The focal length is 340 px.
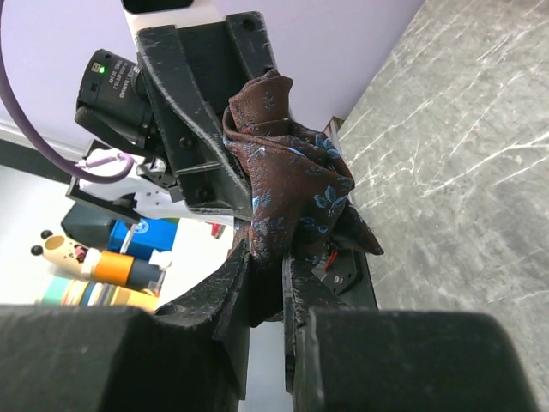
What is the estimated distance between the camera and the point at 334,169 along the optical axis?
0.444 ft

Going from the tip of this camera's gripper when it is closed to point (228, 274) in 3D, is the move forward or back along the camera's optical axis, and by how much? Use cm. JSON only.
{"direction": "back", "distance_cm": 4.9}

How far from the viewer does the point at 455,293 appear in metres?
0.311

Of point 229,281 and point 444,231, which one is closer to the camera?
point 229,281

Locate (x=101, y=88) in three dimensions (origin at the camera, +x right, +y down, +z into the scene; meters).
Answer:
(-0.131, -0.084, 0.244)

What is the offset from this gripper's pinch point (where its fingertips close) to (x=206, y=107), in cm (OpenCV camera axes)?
(-3.1, -6.6, 1.5)

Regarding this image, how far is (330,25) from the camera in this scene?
593mm

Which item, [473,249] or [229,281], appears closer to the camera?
[229,281]

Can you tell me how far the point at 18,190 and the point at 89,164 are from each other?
2.402 metres

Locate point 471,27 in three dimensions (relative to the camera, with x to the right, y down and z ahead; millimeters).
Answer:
(230, -213, 403)

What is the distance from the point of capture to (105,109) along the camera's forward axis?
0.811 feet

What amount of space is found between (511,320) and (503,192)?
109 mm

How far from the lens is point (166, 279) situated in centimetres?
219.3

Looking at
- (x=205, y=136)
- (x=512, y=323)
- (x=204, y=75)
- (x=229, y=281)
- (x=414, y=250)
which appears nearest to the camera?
(x=229, y=281)

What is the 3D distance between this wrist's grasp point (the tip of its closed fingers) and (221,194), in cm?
3.6

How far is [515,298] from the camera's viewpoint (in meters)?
0.258

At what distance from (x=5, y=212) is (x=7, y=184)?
191 mm

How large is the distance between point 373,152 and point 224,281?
0.472 metres

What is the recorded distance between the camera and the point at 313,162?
12.7cm

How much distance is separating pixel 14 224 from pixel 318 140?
280.0 centimetres

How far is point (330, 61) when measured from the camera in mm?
637

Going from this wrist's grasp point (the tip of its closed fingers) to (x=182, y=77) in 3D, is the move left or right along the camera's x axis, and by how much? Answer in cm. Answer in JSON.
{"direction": "left", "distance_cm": 4.5}

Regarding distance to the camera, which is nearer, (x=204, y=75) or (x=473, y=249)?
(x=204, y=75)

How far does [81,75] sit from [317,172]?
2.256 ft

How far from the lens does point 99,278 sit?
238.6 centimetres

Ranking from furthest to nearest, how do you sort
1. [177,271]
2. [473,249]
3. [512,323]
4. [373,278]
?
1. [177,271]
2. [373,278]
3. [473,249]
4. [512,323]

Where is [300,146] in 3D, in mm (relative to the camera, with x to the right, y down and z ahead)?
(8, -23, 133)
